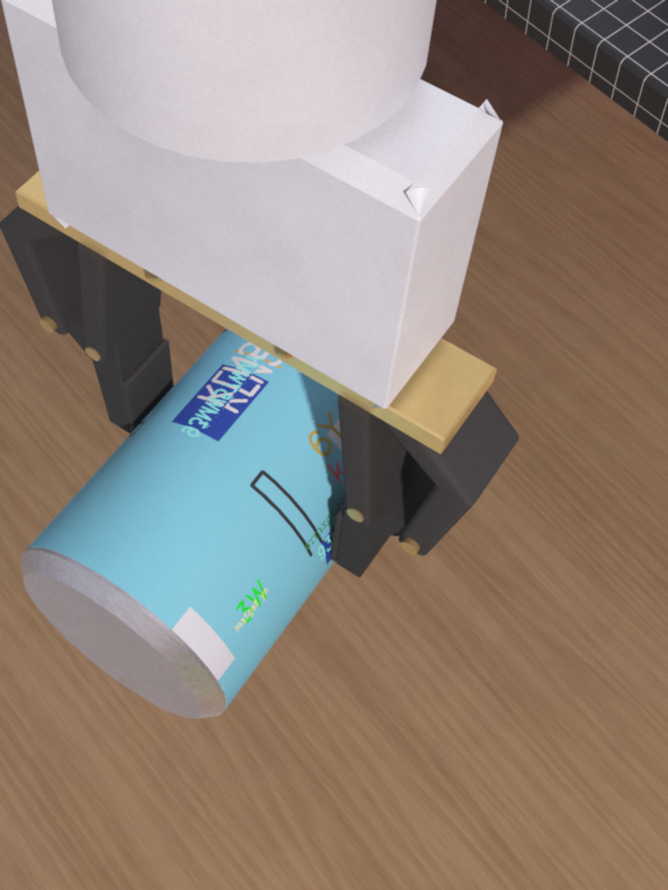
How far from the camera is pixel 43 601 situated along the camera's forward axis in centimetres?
30.6

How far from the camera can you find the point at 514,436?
0.253 m

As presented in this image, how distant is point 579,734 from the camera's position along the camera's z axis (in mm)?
1364

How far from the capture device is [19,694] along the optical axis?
1.400 metres

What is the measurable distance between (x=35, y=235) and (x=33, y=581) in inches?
3.48

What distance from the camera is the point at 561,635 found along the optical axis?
142.3cm

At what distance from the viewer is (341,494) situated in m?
0.307

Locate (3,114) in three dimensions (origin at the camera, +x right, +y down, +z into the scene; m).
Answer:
(-0.531, -0.531, 1.864)

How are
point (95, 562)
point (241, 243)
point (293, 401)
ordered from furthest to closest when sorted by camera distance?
point (293, 401) > point (95, 562) > point (241, 243)

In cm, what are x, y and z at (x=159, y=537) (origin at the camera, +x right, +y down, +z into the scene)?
(-4.2, 2.2, 28.0)

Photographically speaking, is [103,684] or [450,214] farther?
[103,684]

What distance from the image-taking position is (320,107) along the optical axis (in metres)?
0.171

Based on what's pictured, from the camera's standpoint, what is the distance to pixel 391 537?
1.491m

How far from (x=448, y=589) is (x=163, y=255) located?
1.252 m

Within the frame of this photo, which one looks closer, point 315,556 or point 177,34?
point 177,34

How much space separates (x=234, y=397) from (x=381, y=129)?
126mm

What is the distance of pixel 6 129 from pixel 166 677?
1.724 metres
